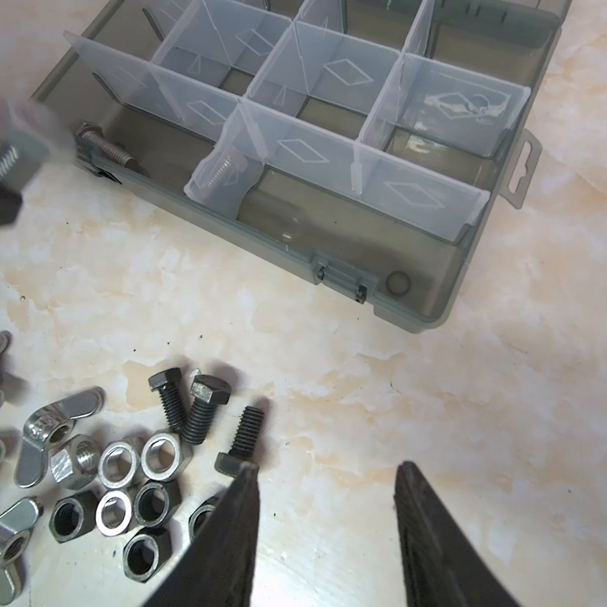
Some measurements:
**Question:** Please report the left/right offset of the black screw located at x=166, y=380 from the gripper.
A: 3.6 inches to the right
B: 3.6 inches to the left
**Answer:** B

**Question:** What's the approach distance from the fingertips to the black screw located at x=166, y=380?
A: 3.7 inches
B: 12.1 inches
C: 6.7 inches
D: 22.0 inches
**Answer:** A

